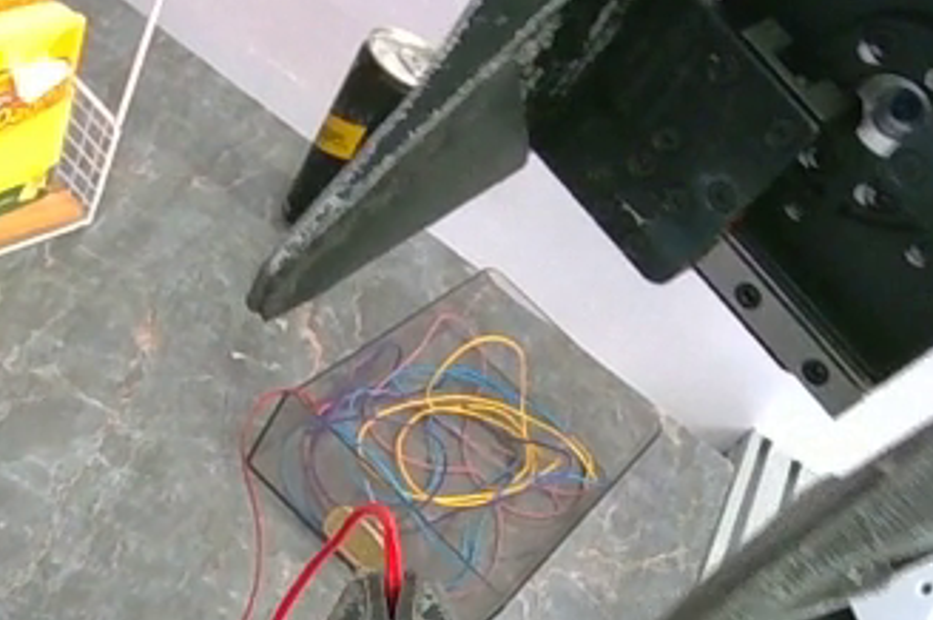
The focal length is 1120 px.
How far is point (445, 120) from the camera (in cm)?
17.4
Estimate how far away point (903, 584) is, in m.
0.55
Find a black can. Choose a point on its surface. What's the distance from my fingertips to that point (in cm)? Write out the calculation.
Where the fingertips would meet: pixel (389, 609), depth ~ 14.9 cm
Black can: pixel (393, 61), depth ~ 67.1 cm
Ahead = object depth - fingertip depth = 67.1 - 14.9 = 52.2 cm
Right of the fingertips ~ -0.6 cm
Down from the fingertips ~ -26.2 cm
Total distance = sqrt(ahead**2 + right**2 + down**2) = sqrt(52.2**2 + (-0.6)**2 + (-26.2)**2) = 58.4 cm
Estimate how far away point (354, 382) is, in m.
0.71
